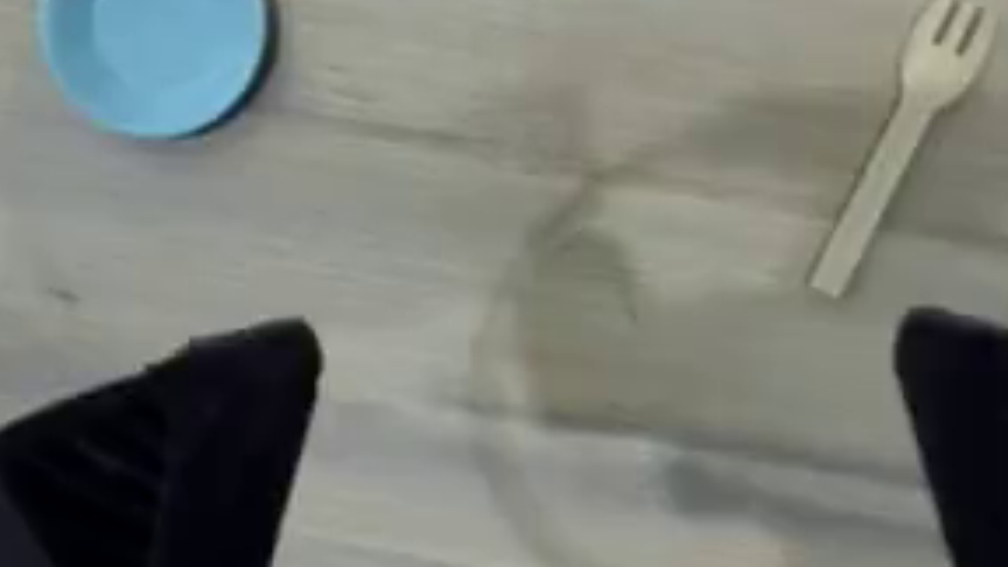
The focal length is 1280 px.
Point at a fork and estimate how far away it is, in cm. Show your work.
Location: (950, 40)
Edges: (842, 294), (968, 1)
Size in the image = sqrt((968 - 842)**2 + (294 - 1)**2) = 319 px
Actual size ~ 10.9 cm
Depth = focal length * actual size / size in the image = 1280 * 10.9 / 319 = 43.7 cm
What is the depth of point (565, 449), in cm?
45.5
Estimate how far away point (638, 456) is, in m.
0.45
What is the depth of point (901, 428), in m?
0.45
